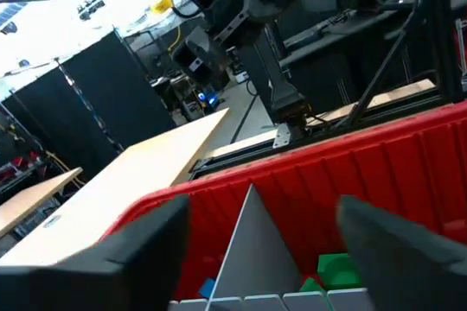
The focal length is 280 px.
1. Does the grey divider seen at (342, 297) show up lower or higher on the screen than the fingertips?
Lower.
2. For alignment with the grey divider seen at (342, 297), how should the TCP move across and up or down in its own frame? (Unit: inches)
right: 2.3, then down: 3.7
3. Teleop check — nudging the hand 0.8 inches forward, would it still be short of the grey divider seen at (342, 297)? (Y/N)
Y.
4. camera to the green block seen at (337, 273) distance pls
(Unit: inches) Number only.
14.3
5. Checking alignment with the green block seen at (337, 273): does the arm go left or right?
right
